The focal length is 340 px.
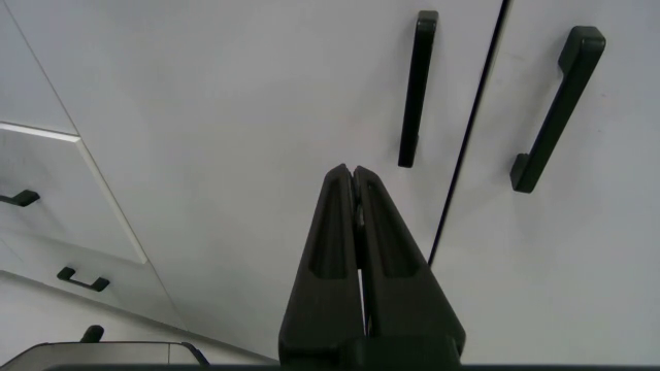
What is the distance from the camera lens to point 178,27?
24.6 centimetres

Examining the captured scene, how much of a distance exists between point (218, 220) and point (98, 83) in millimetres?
179

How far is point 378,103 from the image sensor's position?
9.77 inches

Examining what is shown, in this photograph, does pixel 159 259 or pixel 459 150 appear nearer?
pixel 459 150

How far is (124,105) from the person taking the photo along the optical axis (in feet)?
1.024

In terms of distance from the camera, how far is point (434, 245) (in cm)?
32.3

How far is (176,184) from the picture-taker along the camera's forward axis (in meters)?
0.369

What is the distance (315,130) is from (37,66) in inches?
10.63

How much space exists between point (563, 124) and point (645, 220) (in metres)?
0.129

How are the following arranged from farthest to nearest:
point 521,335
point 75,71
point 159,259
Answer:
1. point 159,259
2. point 521,335
3. point 75,71

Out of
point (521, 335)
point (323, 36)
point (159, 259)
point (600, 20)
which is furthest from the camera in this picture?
point (159, 259)

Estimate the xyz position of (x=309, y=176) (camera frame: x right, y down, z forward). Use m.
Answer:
(-0.016, -0.010, 0.313)

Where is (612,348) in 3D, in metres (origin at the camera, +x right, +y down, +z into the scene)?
(0.301, 0.170, 0.350)

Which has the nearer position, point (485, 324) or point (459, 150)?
point (459, 150)

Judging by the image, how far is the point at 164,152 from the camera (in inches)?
13.34

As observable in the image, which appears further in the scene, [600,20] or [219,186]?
[219,186]

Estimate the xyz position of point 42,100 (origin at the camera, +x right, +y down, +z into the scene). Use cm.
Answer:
(-29.0, -8.9, 33.9)

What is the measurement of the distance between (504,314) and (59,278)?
739 millimetres

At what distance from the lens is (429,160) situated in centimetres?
26.5

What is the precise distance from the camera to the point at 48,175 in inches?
16.44

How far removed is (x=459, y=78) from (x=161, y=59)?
8.99 inches

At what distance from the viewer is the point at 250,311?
532 millimetres

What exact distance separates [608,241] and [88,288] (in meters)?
0.754
